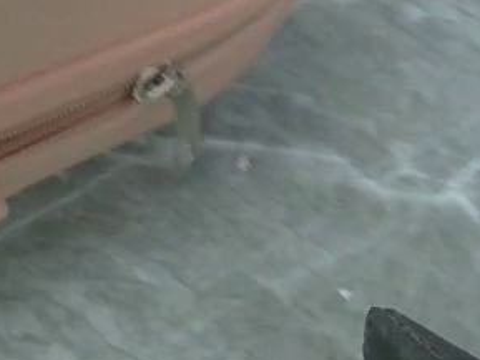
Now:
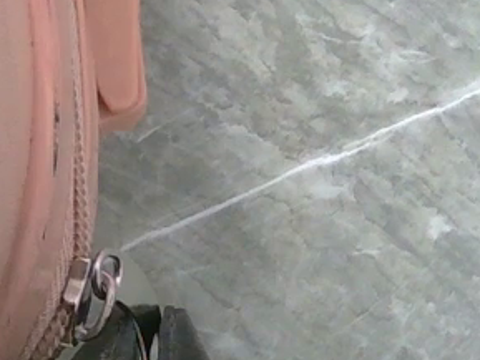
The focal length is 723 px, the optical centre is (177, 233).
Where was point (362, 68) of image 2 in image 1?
out of view
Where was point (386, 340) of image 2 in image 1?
[401, 87]
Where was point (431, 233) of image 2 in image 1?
[413, 18]
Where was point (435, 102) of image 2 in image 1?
out of view
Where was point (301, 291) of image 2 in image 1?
[341, 62]
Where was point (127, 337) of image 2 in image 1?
on the gripper
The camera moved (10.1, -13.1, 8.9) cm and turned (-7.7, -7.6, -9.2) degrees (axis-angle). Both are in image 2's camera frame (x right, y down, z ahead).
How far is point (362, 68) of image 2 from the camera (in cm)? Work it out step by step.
Same point in image 1: out of view, so can't triangulate
Estimated depth ≈ 24.1 cm
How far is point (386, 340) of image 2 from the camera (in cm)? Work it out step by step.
Same point in image 1: (401, 87)
Lens distortion: small
Corrected for the turn = (401, 87) rotated by (7.7, 7.6, 9.2) degrees = (552, 21)
Parallax in y = 21 - 340 = -319 px
Pixels from centre = 21 - 233 = -212 px
Depth = (focal length · move down - pixels from centre · move ahead) / parallax = (723 · (-13.1) - (-212) · 8.9) / (-319) = (-9471.3 - (-1886.8)) / (-319) = -7584.5 / (-319) = 23.8 cm
